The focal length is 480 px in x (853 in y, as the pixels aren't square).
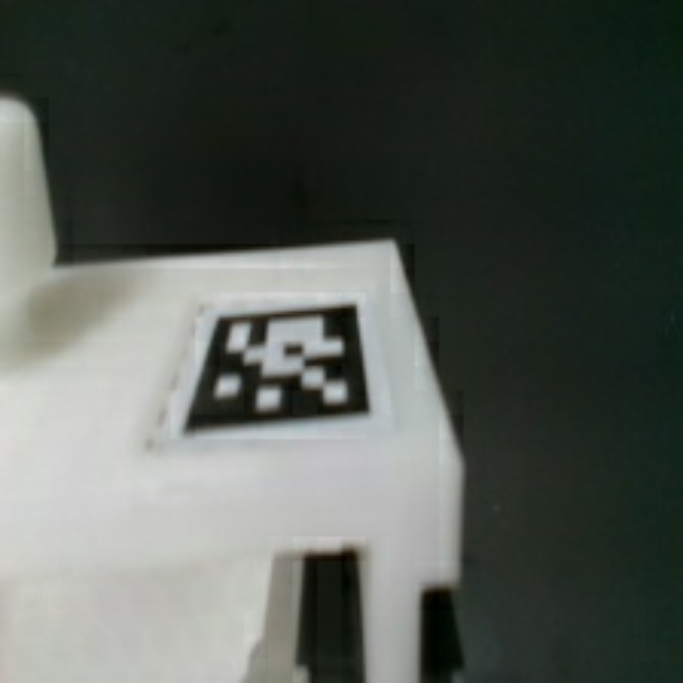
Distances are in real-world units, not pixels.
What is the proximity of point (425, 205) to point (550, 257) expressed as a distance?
0.037 meters

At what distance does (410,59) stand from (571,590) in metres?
0.110

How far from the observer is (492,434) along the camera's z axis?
0.149 m

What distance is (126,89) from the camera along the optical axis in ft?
0.430

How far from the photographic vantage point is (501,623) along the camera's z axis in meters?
0.162

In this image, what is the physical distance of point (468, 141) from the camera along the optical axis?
132 millimetres

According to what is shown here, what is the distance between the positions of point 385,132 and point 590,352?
2.79 inches

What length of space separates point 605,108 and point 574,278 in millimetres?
27

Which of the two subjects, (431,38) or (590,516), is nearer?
(431,38)

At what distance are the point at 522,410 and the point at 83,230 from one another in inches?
5.23

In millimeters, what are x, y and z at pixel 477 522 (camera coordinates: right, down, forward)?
(42, 34, 155)

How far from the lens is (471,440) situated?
5.88 inches

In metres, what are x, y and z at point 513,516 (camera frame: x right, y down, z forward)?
(0.053, 0.032, 0.154)

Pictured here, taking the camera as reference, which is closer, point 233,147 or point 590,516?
point 233,147

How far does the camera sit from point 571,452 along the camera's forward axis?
0.490 ft

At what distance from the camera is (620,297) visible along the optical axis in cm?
13.9

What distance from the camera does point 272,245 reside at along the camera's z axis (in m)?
0.139

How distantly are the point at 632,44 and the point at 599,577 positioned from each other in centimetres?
9.3

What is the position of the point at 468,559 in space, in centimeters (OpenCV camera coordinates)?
(4.0, 4.1, 15.8)

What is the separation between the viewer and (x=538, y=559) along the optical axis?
0.515 feet
